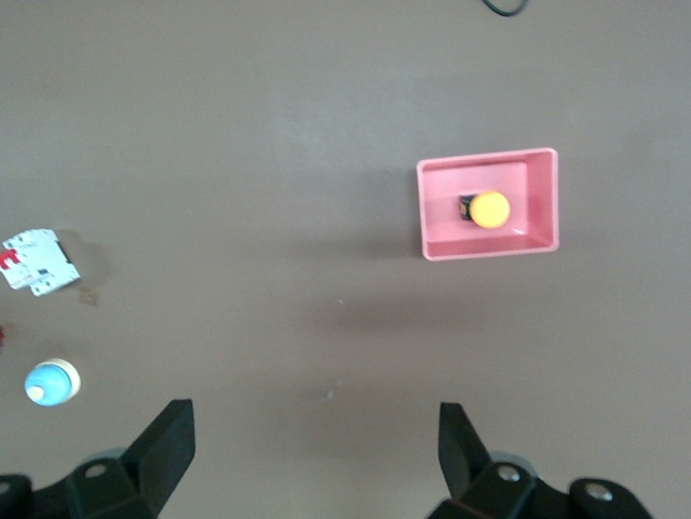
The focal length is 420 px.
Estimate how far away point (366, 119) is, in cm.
50.7
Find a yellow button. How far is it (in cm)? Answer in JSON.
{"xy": [490, 210], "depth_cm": 43.5}
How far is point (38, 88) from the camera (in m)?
0.528
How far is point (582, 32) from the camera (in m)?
0.472
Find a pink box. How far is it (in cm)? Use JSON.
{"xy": [524, 173], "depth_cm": 50.3}
